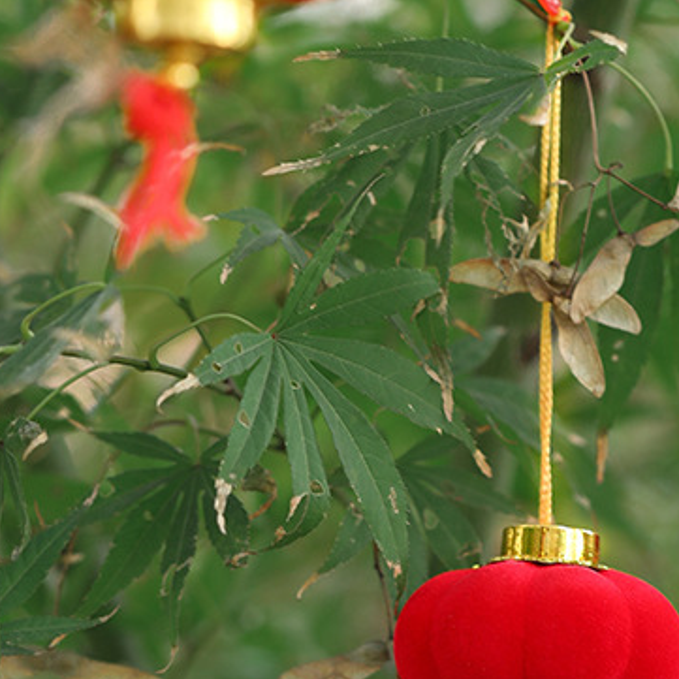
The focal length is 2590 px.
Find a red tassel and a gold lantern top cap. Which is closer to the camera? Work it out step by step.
Red tassel: pixel (158, 166), depth ≈ 37.0 cm
Gold lantern top cap: pixel (550, 544), depth ≈ 41.8 cm
Comparison: 37.0 < 41.8
Answer: red tassel
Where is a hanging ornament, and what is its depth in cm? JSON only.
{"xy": [544, 646], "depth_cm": 40.4}
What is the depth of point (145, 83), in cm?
36.7
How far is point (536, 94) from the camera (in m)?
0.418
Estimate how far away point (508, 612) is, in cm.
40.5
